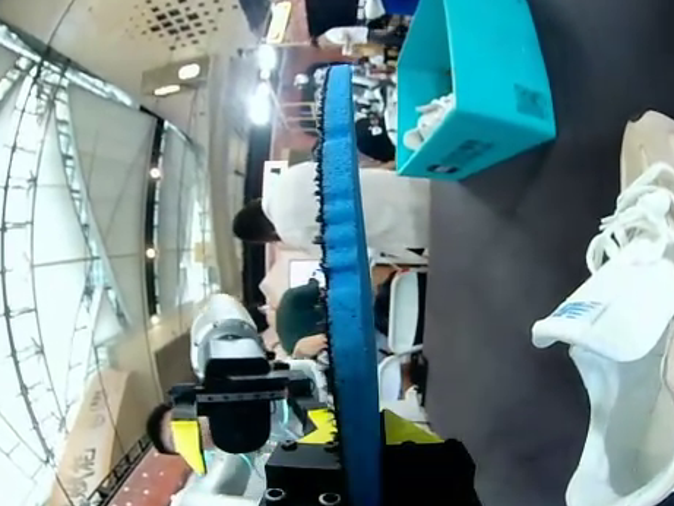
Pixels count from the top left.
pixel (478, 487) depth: 40.7 cm
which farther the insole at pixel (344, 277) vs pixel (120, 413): pixel (120, 413)
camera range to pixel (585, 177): 24.6 cm
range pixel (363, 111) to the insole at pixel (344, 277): 493.3 cm
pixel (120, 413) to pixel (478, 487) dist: 565.8 cm
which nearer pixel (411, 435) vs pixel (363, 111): pixel (411, 435)
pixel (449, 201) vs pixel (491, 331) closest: pixel (491, 331)
